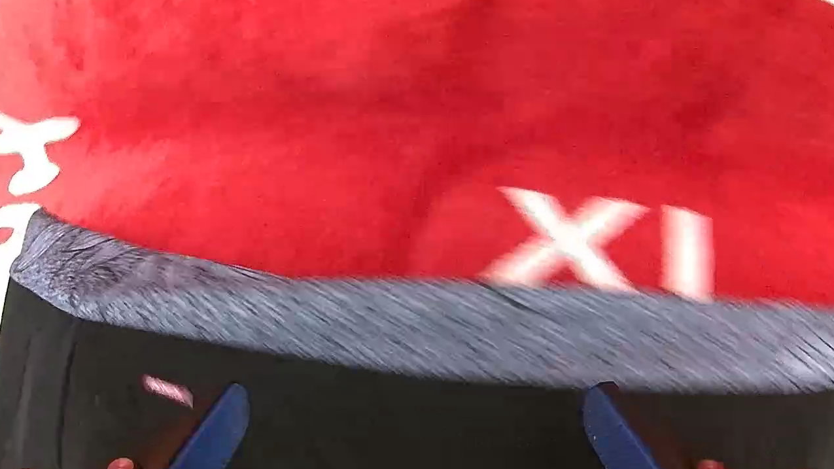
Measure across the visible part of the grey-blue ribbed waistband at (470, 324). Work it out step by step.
Actual size ≈ 3.3 cm
Endpoints: (464, 379), (476, 281)
Apparent size = √((476 - 464)² + (379 - 281)²) = 99 px
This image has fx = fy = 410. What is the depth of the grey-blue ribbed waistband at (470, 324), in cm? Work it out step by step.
Distance = focal length · actual size / apparent size = 410 · 3.3 / 99 = 13.7 cm
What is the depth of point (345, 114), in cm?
17.3
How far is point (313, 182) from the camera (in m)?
0.195
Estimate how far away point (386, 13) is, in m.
0.122
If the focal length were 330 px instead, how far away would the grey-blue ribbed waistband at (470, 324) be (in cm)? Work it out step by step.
Distance = focal length · actual size / apparent size = 330 · 3.3 / 99 = 11.0 cm
